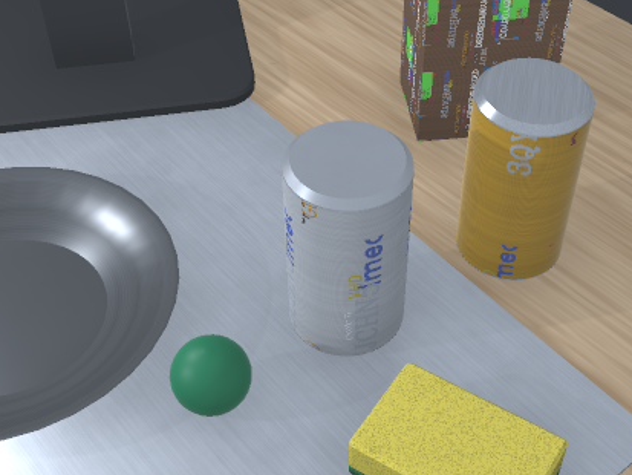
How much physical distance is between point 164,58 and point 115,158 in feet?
0.327

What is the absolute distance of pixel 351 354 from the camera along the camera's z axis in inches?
22.28

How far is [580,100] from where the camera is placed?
53.9cm

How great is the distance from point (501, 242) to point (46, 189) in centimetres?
28.1

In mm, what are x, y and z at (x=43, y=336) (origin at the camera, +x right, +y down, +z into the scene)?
(-152, 55, 581)

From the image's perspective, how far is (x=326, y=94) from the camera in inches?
29.13

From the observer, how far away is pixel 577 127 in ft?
1.737

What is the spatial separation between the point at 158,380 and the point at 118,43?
28.1cm

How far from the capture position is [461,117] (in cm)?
69.0

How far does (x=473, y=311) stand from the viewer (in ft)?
1.944

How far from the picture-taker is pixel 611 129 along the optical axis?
0.709 metres

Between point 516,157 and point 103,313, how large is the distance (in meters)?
0.250

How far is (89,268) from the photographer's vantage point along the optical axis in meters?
0.616

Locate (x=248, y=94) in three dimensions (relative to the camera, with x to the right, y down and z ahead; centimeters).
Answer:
(-4.7, -10.1, 72.8)
